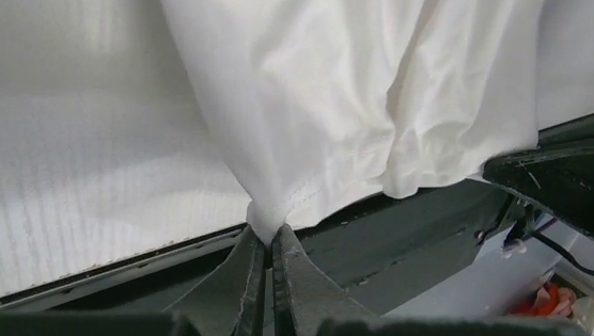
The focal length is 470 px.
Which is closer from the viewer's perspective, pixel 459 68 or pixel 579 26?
pixel 459 68

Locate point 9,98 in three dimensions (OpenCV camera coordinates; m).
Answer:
(-0.078, -0.019, 0.121)

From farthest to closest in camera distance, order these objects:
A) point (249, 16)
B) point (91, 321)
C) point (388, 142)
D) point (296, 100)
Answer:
1. point (388, 142)
2. point (296, 100)
3. point (249, 16)
4. point (91, 321)

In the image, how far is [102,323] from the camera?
32mm

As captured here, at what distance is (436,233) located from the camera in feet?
1.219

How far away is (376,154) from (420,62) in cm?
4.7

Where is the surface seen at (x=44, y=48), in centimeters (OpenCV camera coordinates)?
(-6.8, -3.2, 12.0)

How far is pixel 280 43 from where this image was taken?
168 mm

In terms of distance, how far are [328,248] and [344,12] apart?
0.470 ft

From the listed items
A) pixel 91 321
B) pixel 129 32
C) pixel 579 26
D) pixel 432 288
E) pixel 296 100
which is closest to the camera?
pixel 91 321

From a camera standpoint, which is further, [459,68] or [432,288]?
[432,288]

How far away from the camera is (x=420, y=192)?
316mm

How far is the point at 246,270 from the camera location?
98mm

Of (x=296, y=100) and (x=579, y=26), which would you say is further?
(x=579, y=26)

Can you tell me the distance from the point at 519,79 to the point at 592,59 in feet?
0.582

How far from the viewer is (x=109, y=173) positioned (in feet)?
0.502

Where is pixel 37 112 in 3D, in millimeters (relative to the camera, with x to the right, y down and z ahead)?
(-74, -16, 128)

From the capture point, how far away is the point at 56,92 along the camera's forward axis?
12.8cm

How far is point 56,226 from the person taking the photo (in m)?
0.150

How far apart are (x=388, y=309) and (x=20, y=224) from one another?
31.5cm

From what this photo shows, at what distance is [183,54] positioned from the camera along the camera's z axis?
142 mm

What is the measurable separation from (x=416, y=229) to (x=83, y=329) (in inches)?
12.92

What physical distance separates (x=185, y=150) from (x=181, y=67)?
3.3 centimetres
